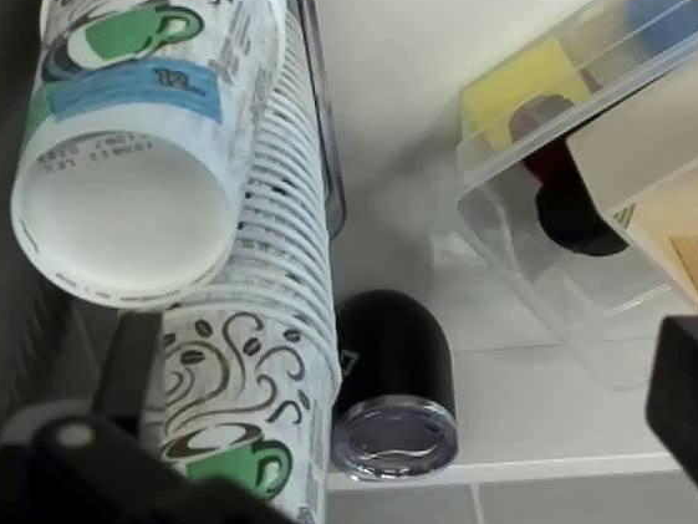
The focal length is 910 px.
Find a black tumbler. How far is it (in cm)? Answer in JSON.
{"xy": [395, 365], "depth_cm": 58.4}
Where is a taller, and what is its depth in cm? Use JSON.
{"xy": [243, 382], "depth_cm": 30.3}
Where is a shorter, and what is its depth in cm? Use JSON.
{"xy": [158, 84], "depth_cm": 24.0}
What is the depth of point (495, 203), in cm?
51.1
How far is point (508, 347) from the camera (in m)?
0.685
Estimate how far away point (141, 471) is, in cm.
10.7
